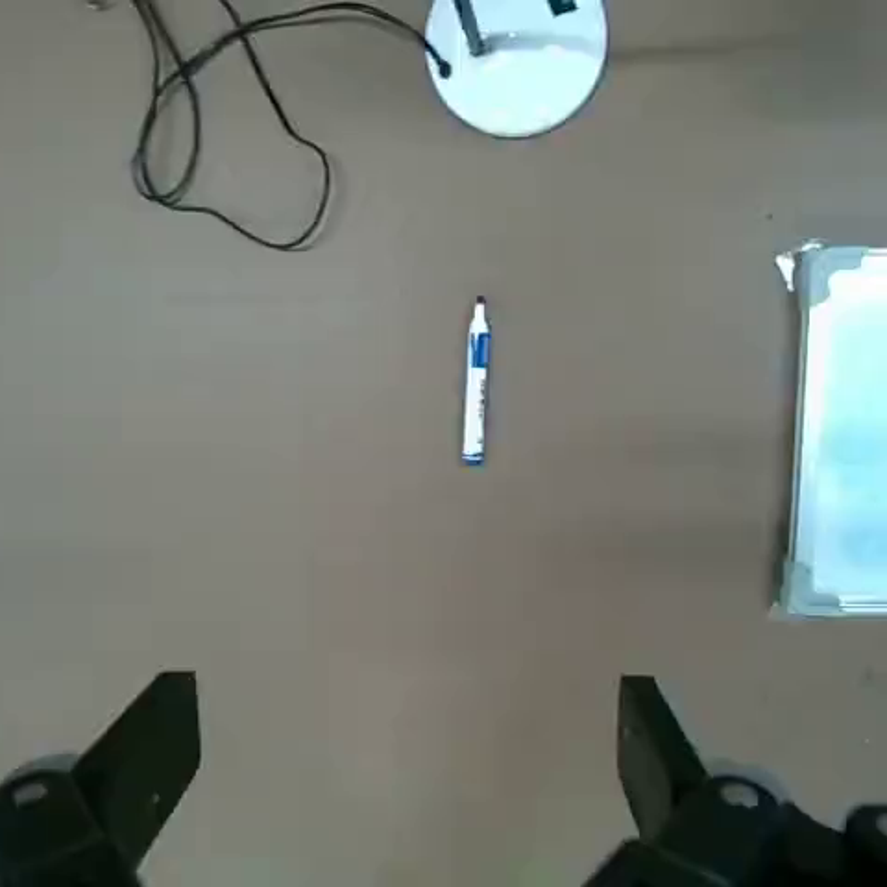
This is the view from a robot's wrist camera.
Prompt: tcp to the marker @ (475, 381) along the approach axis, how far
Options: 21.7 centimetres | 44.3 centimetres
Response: 44.3 centimetres

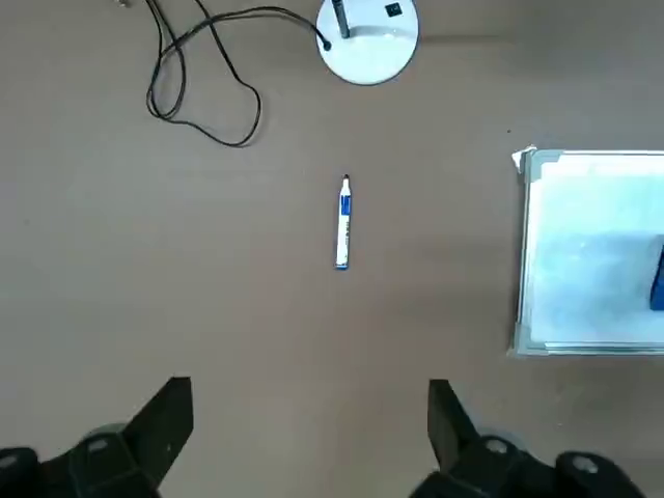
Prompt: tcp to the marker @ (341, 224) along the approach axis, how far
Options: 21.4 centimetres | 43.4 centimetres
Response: 43.4 centimetres

